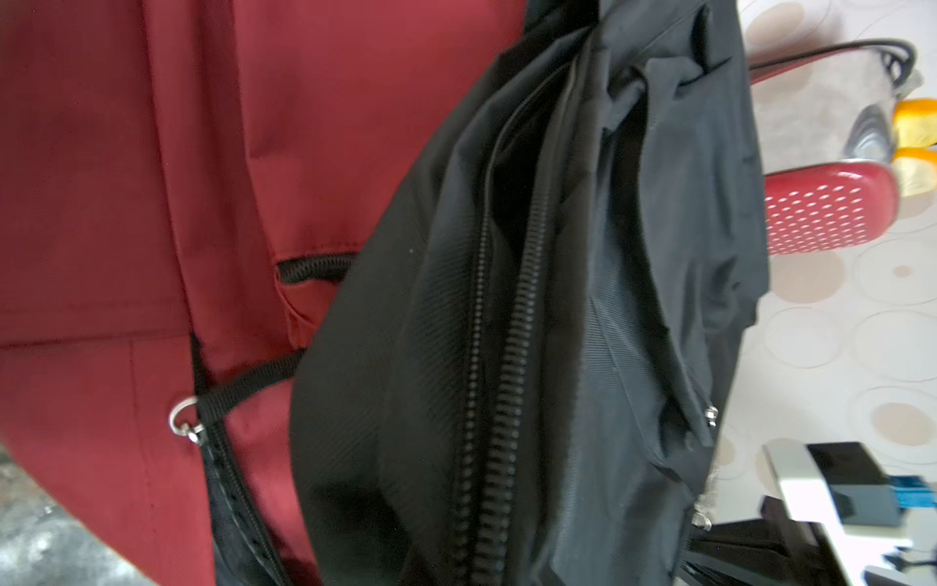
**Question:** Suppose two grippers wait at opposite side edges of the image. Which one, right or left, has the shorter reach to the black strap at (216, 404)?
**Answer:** Left.

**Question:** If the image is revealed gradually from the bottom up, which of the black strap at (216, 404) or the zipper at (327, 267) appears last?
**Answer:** The zipper.

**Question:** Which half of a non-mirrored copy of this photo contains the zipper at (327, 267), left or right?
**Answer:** Left.

